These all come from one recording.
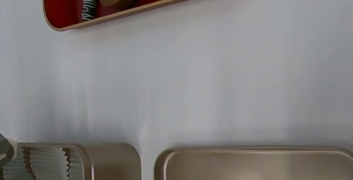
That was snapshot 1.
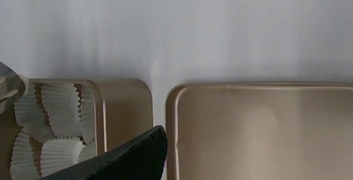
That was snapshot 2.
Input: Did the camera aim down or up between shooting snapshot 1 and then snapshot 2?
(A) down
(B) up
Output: A
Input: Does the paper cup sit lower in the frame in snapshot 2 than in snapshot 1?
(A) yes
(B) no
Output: B
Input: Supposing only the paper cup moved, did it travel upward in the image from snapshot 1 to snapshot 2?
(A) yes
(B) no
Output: A
